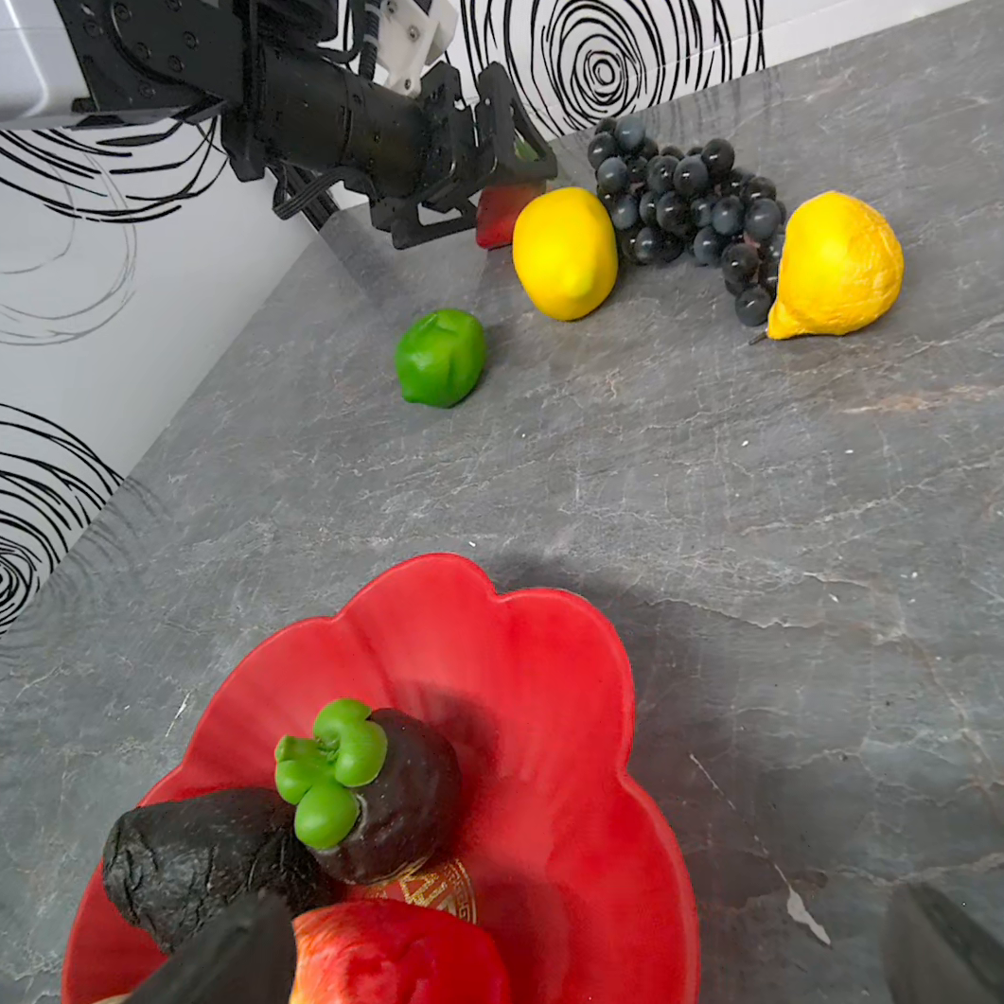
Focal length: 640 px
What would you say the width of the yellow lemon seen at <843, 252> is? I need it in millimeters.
52 millimeters

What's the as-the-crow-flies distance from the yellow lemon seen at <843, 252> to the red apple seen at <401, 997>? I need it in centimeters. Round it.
29 centimeters

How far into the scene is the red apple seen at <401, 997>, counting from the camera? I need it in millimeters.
166 millimeters

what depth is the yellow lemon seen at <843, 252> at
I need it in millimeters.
264 millimeters

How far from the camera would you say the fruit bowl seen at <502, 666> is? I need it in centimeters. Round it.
25 centimeters

